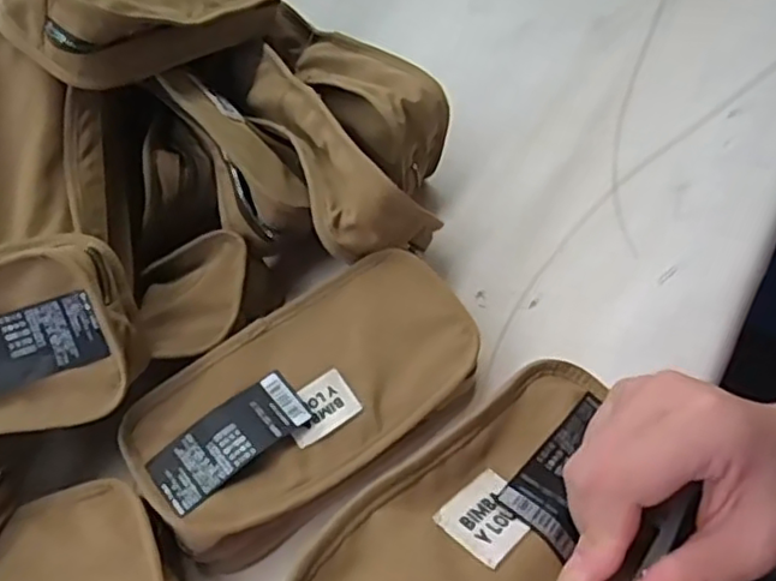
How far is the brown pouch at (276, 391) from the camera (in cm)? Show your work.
Endpoints: (154, 511), (450, 287)
Real span ≈ 20.1 cm
Span in the image = √((450 - 154)² + (511 - 287)²) = 371 px
Focal length ≈ 720 px
Depth = focal length · real span / span in the image = 720 · 20.1 / 371 = 39.0 cm
